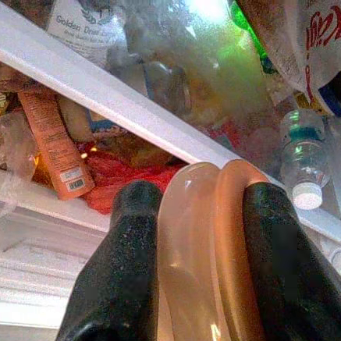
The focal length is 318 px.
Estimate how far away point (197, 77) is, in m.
0.408
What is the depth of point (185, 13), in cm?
38.5
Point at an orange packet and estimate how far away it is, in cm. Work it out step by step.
Position in the image: (54, 145)
Edges: (39, 148), (68, 135)
Apparent size = sqrt((68 - 39)^2 + (148 - 135)^2) = 32 px
Real size ≈ 3.6 cm
Depth = focal length * real size / apparent size = 318 * 3.6 / 32 = 35.8 cm
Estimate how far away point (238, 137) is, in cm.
42.3
